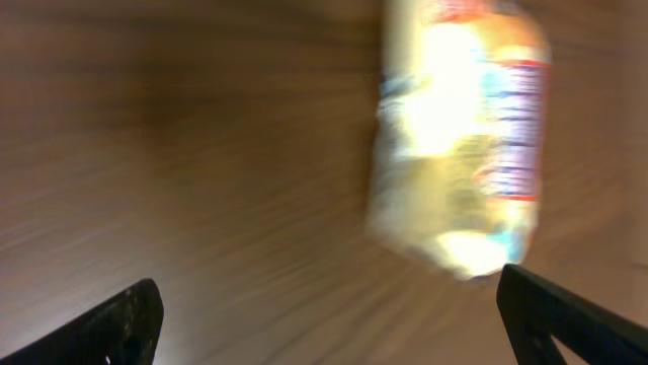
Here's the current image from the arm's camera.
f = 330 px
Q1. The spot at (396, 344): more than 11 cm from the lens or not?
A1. yes

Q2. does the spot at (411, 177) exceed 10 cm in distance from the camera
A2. yes

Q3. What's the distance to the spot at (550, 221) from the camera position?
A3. roughly 32.0 cm

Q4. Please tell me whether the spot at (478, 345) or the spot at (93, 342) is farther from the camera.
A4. the spot at (478, 345)

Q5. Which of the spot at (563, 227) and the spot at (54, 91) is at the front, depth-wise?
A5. the spot at (54, 91)

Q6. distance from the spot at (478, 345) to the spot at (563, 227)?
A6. roughly 15.2 cm

